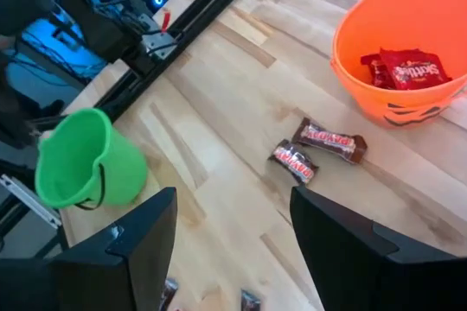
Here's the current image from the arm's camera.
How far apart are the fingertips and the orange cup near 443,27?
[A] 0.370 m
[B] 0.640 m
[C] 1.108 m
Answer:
[A] 0.370 m
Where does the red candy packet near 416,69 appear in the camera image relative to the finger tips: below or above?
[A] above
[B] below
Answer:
[A] above
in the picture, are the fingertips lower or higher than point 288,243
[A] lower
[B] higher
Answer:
[B] higher
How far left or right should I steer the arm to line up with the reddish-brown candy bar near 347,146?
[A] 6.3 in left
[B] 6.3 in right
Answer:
[B] 6.3 in right
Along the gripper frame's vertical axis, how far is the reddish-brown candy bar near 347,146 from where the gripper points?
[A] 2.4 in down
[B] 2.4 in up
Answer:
[A] 2.4 in down
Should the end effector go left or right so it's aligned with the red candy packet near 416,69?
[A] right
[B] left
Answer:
[A] right
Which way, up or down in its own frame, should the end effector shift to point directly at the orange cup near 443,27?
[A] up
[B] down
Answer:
[A] up
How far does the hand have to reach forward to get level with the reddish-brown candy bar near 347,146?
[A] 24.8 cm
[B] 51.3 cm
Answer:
[A] 24.8 cm
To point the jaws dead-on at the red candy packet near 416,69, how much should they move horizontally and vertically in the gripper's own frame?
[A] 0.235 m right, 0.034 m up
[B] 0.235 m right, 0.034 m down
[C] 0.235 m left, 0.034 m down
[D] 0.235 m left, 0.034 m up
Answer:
[A] 0.235 m right, 0.034 m up
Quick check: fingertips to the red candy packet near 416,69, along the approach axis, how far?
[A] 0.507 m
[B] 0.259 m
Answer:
[B] 0.259 m
